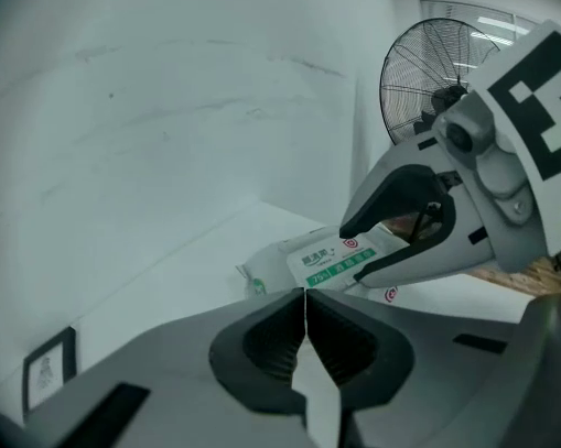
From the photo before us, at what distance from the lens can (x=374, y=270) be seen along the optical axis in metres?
0.109

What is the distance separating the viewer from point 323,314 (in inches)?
3.29

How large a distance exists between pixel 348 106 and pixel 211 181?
24.92 inches

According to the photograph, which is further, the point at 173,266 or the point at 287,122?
the point at 287,122

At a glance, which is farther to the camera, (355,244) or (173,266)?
(173,266)

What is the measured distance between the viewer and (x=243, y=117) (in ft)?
0.908

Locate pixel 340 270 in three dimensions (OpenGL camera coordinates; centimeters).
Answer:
(5.5, -4.5, -15.0)

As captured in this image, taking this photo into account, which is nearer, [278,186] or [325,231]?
[325,231]

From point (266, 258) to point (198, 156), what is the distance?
0.656 feet

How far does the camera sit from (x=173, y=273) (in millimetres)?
245

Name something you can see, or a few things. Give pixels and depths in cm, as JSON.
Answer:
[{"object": "pack", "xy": [321, 262], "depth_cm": 16.3}]

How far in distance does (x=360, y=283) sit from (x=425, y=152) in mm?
112

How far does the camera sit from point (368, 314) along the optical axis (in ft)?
0.214

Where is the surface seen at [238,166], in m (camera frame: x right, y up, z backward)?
(-0.084, 0.111, -0.315)

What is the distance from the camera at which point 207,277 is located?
0.240 m

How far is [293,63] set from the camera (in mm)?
295

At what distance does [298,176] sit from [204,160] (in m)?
0.273

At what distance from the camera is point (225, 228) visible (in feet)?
1.054
